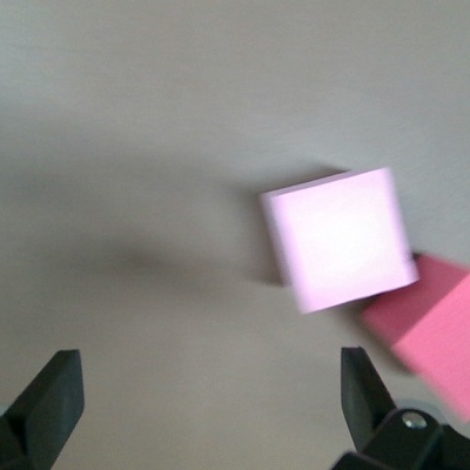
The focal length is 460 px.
How far left or right of the fingertips is the pink block seen at (452,328)? right: 12.3 cm
How far ahead of the fingertips is the pink block seen at (452,328), measured along the gripper's pointing direction? 7.2 cm
